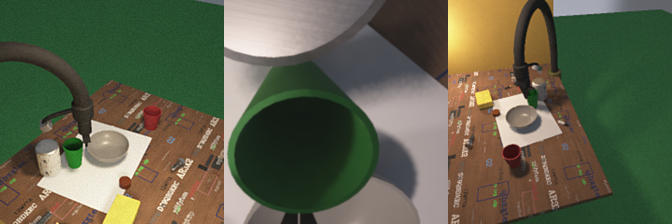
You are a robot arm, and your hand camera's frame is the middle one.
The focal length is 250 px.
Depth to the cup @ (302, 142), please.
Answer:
167 mm
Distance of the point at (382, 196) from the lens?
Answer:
237 mm
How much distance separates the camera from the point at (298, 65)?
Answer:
147 mm
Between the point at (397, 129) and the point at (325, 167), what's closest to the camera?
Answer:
The point at (325, 167)
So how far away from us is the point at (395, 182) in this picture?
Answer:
255 mm
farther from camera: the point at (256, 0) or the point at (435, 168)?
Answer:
The point at (435, 168)
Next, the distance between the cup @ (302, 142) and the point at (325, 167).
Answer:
30 mm
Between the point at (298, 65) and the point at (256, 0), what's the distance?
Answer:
84 mm
